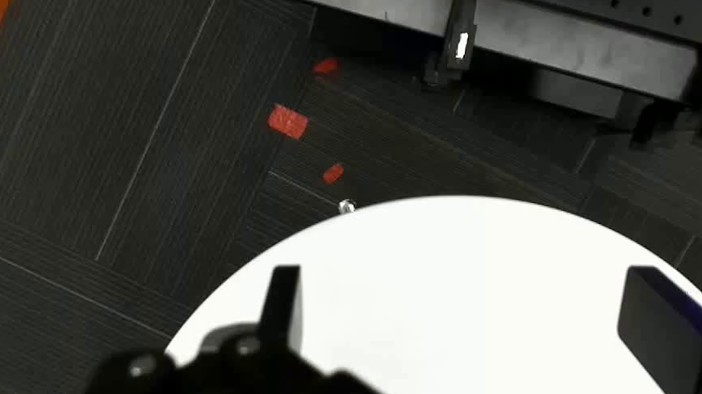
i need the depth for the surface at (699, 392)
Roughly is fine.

About 12cm from the camera.

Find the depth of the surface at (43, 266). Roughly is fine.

I'd say 113cm.

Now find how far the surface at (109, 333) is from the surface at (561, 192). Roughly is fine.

My estimate is 92cm.

